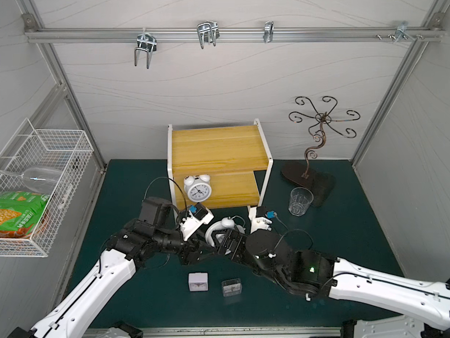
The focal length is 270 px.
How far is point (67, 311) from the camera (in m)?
0.428
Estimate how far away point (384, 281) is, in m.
0.458
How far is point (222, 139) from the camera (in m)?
0.841
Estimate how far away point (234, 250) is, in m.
0.596
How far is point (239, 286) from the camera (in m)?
0.826
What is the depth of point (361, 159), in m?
1.238
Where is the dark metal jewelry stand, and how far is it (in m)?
(320, 185), 1.006 m
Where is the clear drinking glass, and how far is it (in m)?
(300, 197), 1.062 m
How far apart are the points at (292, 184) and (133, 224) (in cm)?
75.5
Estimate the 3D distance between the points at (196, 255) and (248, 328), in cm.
34.4
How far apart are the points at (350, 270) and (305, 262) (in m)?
0.078
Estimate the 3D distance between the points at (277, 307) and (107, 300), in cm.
54.9
